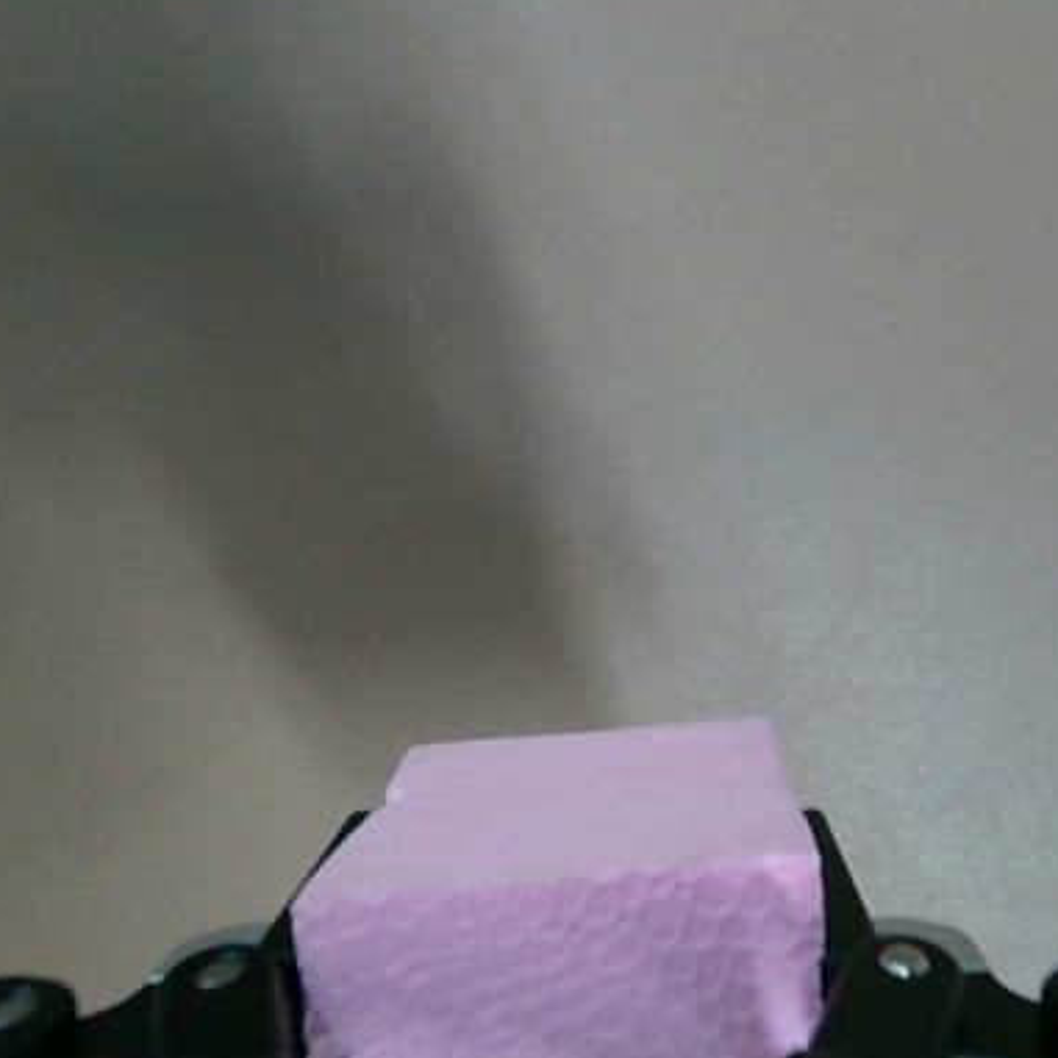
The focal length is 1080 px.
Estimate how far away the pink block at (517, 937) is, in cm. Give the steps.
True size ≈ 5.8 cm
Edge pixels: (301, 956), (821, 912)
Size in pixels = √((821 − 301)² + (956 − 912)²) = 522 px
Depth = focal length × true size ÷ size in pixels = 1080 × 5.8 ÷ 522 = 12.0 cm
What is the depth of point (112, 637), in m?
0.266
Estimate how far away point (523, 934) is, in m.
0.118
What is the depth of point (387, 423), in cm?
26.9
